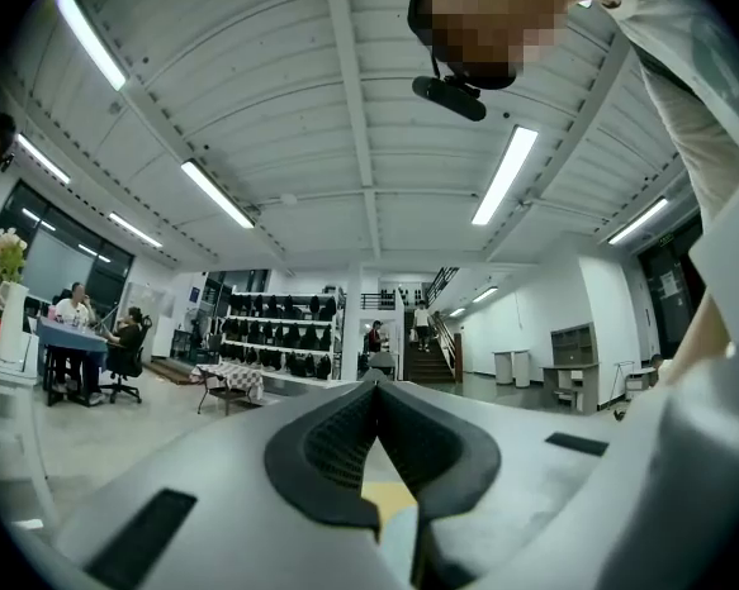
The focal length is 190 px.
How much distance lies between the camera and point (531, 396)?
257.7 centimetres

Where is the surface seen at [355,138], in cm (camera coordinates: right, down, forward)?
(-12.9, -136.4, 138.0)

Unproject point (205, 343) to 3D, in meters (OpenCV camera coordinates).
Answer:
(-4.085, 1.245, 3.904)

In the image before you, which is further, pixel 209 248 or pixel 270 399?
pixel 209 248

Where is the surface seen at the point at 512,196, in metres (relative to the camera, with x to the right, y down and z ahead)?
(1.890, -1.294, 1.990)

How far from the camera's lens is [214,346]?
153.77 inches

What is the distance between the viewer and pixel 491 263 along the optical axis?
129.97 inches

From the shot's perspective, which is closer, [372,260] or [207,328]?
[372,260]

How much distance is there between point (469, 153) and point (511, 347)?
4456mm

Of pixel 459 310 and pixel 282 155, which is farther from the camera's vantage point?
pixel 459 310

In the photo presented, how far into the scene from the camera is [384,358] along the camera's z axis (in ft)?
11.105

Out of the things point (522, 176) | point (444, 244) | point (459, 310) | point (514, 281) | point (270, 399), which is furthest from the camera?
point (459, 310)

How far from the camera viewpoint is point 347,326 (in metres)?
3.204

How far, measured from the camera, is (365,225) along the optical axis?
9.555 feet

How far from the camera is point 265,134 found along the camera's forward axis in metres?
1.436

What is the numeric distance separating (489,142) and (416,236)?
5.952ft

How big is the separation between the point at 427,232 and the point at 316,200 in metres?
1.794

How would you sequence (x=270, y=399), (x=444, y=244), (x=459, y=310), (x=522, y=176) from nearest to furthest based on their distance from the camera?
(x=522, y=176), (x=270, y=399), (x=444, y=244), (x=459, y=310)

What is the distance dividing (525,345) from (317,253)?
4938mm

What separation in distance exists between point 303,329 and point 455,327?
4.222 metres

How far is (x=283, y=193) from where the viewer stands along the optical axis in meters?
2.238

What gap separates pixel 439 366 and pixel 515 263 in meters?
3.157

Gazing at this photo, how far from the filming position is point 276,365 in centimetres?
268.5
